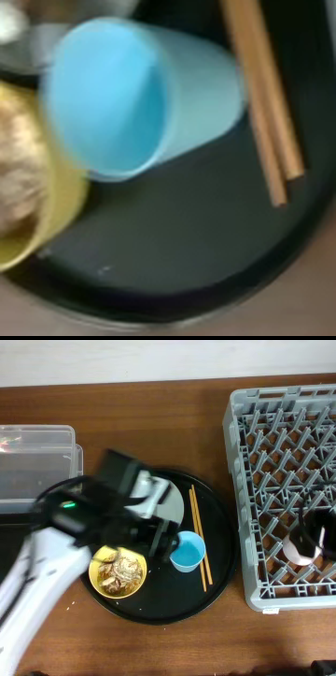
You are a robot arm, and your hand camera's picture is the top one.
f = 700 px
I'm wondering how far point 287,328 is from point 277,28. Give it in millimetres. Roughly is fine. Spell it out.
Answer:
one hundred seventy-seven millimetres
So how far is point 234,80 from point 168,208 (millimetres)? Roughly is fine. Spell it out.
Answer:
one hundred two millimetres
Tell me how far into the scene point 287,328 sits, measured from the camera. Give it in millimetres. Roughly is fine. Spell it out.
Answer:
four hundred seventeen millimetres
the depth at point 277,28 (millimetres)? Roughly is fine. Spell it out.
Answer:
three hundred eighty-six millimetres
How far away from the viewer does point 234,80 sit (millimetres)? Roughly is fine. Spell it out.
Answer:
three hundred ninety millimetres
